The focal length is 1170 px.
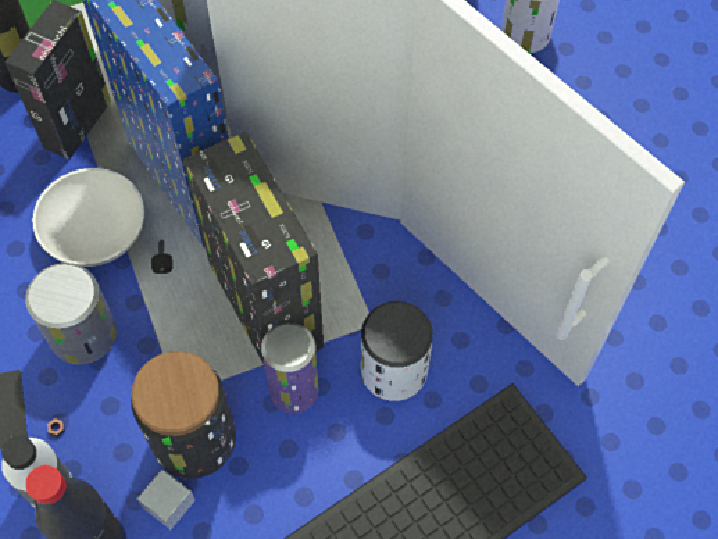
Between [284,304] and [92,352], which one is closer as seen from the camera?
[284,304]

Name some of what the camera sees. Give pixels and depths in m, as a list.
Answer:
- jar (532, 0): 1.388 m
- can (290, 367): 1.157 m

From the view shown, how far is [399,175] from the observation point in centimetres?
129.0

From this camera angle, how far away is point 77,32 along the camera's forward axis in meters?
1.305

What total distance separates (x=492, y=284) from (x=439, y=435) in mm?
176

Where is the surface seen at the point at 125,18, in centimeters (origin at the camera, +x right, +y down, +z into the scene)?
(-22.5, -24.3, 114.2)

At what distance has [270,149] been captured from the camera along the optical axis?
131.1 centimetres

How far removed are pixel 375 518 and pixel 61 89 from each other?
589 mm

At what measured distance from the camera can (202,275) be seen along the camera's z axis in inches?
53.07

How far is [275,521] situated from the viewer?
1.224m

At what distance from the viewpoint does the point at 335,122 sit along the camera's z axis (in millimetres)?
1228

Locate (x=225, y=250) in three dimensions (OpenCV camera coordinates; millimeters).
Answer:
(-131, -18, 1154)

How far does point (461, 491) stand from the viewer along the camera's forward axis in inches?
48.18

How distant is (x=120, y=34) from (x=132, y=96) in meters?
0.107

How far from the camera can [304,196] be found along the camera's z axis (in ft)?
4.557

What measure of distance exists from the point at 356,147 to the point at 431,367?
0.843ft
